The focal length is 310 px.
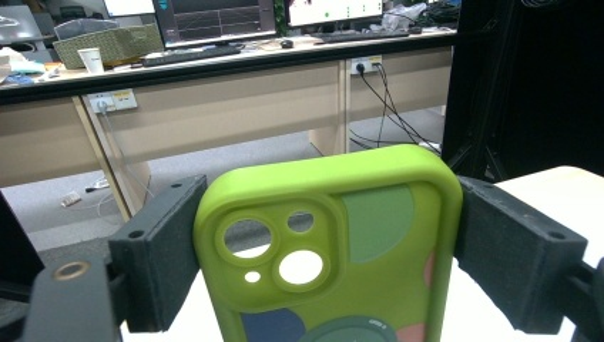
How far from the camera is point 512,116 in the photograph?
51.01 inches

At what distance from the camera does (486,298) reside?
1.086 feet

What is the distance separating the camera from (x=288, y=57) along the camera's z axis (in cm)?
102.6

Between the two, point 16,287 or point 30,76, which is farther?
point 30,76

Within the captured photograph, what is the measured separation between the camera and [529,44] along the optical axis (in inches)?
45.59

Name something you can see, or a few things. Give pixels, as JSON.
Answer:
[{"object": "lime-green phone case", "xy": [335, 250]}]

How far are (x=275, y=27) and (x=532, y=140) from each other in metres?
1.389

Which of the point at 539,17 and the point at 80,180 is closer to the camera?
the point at 539,17

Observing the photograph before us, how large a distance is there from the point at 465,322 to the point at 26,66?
197.0cm

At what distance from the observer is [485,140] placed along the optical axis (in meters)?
1.364

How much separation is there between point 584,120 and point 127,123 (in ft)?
5.821

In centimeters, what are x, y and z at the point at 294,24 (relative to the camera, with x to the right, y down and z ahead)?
(-3.8, -83.1, 174.4)

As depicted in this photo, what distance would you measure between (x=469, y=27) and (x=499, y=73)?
220 millimetres

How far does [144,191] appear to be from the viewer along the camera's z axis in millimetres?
1790

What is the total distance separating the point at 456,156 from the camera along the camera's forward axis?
1.450 metres

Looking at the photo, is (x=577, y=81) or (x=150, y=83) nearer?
(x=150, y=83)

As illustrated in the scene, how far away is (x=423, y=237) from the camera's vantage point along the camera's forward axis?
0.258ft

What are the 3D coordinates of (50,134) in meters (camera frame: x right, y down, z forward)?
(-1.017, -0.151, 1.245)
